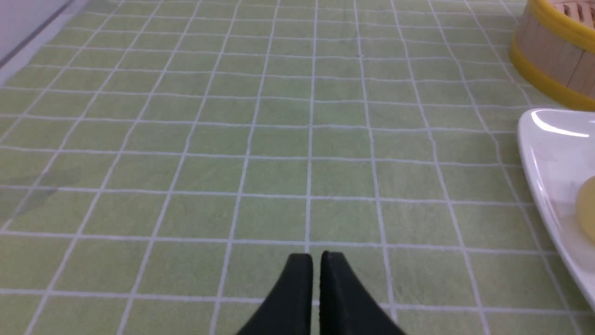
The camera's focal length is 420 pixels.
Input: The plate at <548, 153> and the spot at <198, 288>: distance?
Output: Around 26.8 centimetres.
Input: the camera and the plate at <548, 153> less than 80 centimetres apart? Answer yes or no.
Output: Yes.
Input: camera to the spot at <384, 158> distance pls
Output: Around 32.8 centimetres.
